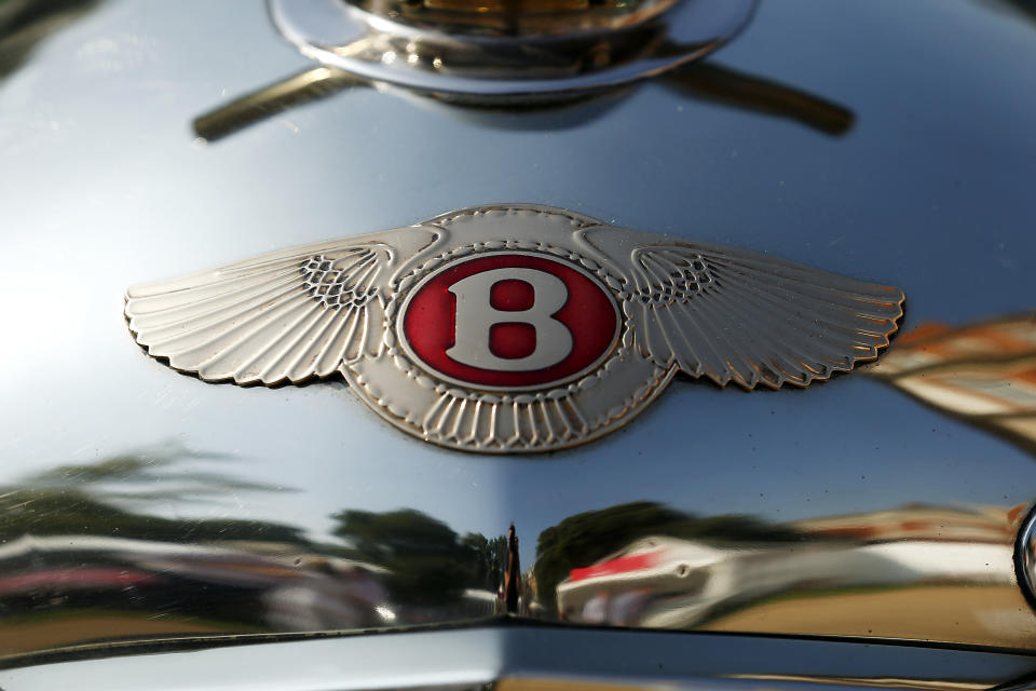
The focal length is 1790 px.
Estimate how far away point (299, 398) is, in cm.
19.7
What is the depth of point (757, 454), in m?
0.19
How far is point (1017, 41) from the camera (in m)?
0.25
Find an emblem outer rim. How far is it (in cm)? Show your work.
Position in the image: (509, 389)
Edge pixels: (393, 324), (626, 326)
Span in pixels = sqrt((626 - 393)**2 + (326 - 324)**2) = 233 px
Actual span ~ 2.6 cm
Depth = focal length * actual span / span in pixels = 1790 * 2.6 / 233 = 20.0 cm
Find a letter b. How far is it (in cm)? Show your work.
Position in the image: (490, 316)
Edge pixels: (454, 321), (568, 327)
Span in pixels = sqrt((568 - 454)**2 + (327 - 321)**2) = 114 px
Actual span ~ 1.2 cm
Depth = focal length * actual span / span in pixels = 1790 * 1.2 / 114 = 18.8 cm
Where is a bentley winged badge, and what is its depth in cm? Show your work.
Position in the image: (514, 324)
Edge pixels: (131, 324), (897, 319)
Span in pixels = sqrt((897 - 131)**2 + (324 - 319)**2) = 766 px
Actual span ~ 8.6 cm
Depth = focal length * actual span / span in pixels = 1790 * 8.6 / 766 = 20.1 cm
